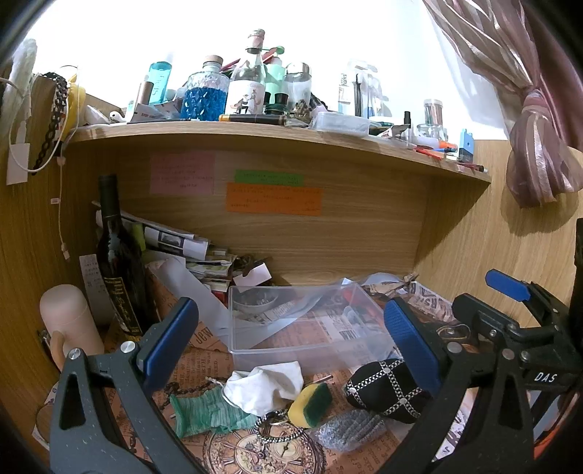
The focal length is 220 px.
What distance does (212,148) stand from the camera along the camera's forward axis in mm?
394

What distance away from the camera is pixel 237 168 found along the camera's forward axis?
1.440 feet

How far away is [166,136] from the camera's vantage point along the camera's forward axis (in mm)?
229

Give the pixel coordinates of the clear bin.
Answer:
(309, 328)

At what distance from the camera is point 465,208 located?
0.41 m

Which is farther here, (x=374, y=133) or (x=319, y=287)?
(x=319, y=287)

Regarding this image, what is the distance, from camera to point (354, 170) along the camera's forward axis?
0.49m

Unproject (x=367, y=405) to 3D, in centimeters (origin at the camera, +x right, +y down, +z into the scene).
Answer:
(8.9, 20.0, 19.5)

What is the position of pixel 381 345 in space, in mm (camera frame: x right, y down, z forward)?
(142, 174, 304)

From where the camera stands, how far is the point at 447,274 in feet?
1.51

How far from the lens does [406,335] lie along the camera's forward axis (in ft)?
0.27

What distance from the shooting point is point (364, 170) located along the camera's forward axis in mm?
491

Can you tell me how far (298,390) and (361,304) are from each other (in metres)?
0.23

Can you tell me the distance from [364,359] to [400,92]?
629 millimetres

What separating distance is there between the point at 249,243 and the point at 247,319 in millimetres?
169

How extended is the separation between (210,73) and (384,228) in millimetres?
515

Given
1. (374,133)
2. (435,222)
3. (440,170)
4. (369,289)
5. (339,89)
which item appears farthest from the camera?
(369,289)

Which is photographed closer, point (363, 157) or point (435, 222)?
point (363, 157)
